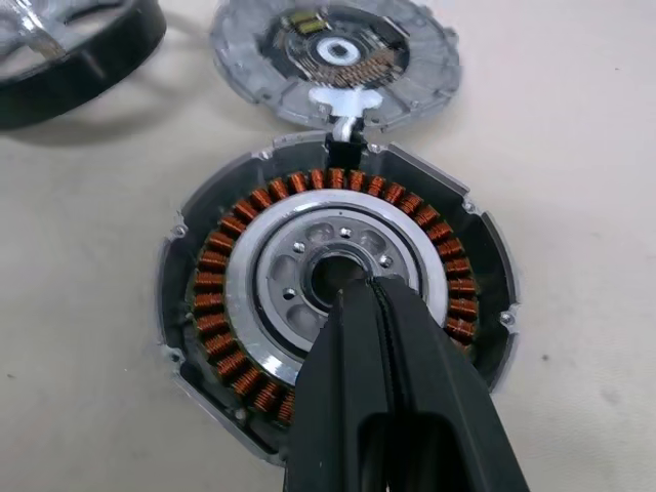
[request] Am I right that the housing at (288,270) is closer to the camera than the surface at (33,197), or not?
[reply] yes
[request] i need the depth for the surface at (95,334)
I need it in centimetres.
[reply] 11.8
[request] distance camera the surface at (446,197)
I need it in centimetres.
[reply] 12.5
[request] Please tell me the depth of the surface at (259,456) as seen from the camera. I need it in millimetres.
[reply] 92
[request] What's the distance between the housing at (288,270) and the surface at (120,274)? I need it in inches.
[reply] 2.2
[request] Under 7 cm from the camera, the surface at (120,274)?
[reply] no
